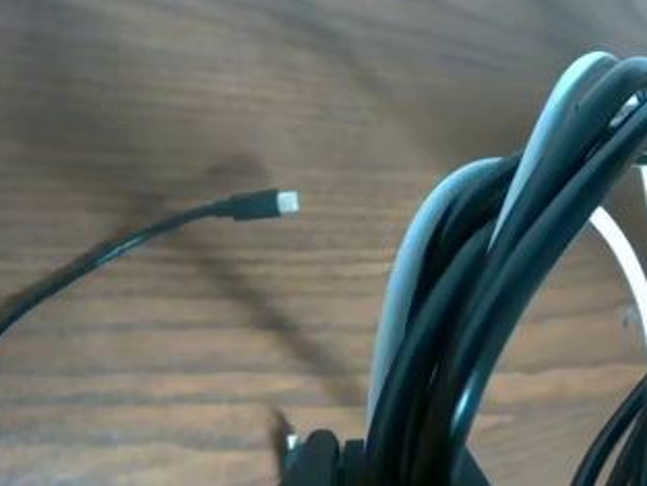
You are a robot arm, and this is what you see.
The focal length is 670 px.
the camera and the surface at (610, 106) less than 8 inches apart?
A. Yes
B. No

A

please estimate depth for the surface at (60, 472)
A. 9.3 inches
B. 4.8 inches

A

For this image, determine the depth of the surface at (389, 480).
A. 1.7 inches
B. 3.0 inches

B

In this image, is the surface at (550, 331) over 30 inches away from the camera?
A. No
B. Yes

A

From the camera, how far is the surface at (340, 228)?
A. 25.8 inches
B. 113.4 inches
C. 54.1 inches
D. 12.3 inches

D

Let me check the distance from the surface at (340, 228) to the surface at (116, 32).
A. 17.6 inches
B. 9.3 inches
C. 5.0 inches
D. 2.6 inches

C

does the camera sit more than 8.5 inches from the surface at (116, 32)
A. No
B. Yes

B

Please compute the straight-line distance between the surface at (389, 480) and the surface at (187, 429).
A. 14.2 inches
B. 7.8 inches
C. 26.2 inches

B

